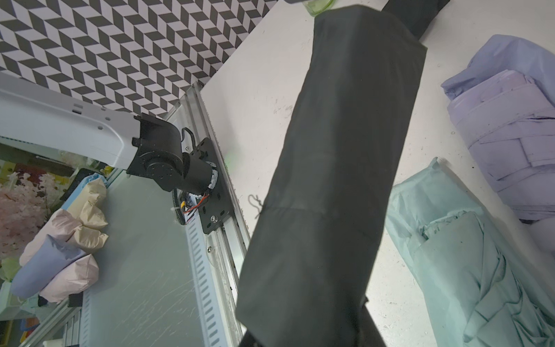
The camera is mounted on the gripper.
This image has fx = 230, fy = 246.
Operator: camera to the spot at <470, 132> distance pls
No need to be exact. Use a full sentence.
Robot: Relative to the camera, the spot at <470, 132> sits at a depth of 0.22 m.
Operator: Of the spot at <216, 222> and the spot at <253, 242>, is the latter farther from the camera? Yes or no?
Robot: No
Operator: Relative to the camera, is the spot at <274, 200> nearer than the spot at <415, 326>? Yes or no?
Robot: Yes
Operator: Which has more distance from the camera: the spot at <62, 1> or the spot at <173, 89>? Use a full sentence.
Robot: Seen from the camera, of the spot at <173, 89> and the spot at <62, 1> the further one is the spot at <173, 89>.
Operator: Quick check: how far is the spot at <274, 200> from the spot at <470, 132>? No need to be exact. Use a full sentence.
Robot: The real-world distance between the spot at <274, 200> and the spot at <470, 132> is approximately 0.24 m.
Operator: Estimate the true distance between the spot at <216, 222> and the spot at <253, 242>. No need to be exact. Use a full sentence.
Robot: The actual distance between the spot at <216, 222> and the spot at <253, 242> is close to 0.35 m.
